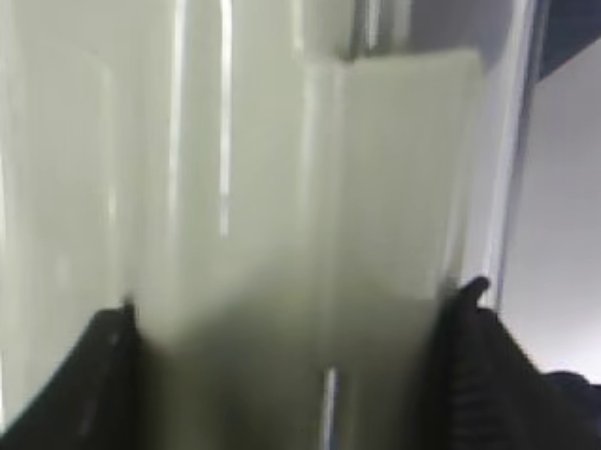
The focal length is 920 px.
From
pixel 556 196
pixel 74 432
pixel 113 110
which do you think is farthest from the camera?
pixel 556 196

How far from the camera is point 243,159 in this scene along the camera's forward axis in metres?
0.099

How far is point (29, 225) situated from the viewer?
14.5 centimetres

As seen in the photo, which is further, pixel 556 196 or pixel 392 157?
pixel 556 196

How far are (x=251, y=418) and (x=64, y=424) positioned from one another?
2.4cm

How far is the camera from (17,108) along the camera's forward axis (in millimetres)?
139

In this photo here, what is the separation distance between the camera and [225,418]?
10.7cm

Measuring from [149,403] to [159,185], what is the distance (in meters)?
0.025

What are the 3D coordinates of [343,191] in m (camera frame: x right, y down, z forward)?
(0.005, -0.004, 0.097)

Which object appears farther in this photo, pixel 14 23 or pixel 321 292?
pixel 14 23

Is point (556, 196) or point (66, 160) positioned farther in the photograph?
point (556, 196)

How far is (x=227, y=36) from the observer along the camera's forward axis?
96mm

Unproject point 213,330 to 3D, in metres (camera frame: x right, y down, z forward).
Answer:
(-0.010, 0.012, 0.105)

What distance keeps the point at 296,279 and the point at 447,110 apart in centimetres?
2.5

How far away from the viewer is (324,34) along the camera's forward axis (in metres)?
0.092

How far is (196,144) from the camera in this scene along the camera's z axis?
10.1 cm

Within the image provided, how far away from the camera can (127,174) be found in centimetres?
11.6

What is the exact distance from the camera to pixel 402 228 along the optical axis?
0.334 ft

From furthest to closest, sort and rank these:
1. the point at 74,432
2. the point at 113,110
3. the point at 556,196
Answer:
1. the point at 556,196
2. the point at 113,110
3. the point at 74,432

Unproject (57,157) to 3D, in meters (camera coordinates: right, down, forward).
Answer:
(-0.035, -0.010, 0.134)

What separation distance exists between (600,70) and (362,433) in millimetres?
141

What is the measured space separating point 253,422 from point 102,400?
20 millimetres
